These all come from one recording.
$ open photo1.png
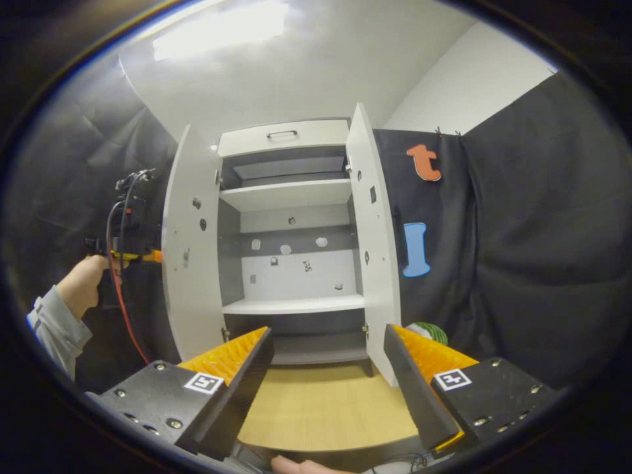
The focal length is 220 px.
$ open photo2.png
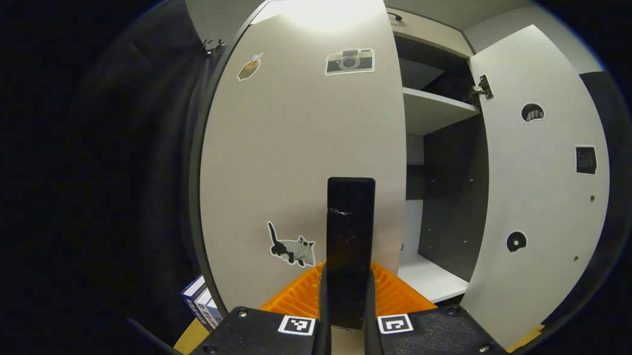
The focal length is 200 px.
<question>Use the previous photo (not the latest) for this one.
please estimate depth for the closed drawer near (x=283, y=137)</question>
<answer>It's 28.9 inches away.</answer>
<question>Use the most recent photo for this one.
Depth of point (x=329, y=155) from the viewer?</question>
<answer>Point (x=329, y=155) sits about 6.3 inches away.</answer>
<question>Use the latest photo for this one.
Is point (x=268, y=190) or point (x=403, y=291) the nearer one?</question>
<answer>Looks like point (x=403, y=291).</answer>
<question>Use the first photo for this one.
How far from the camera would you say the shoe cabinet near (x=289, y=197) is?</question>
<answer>Roughly 33.9 inches from the viewpoint.</answer>
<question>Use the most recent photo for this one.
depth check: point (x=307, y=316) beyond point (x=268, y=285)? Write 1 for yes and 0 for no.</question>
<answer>0</answer>
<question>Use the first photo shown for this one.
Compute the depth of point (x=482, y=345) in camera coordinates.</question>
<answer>Its depth is about 33.2 inches.</answer>
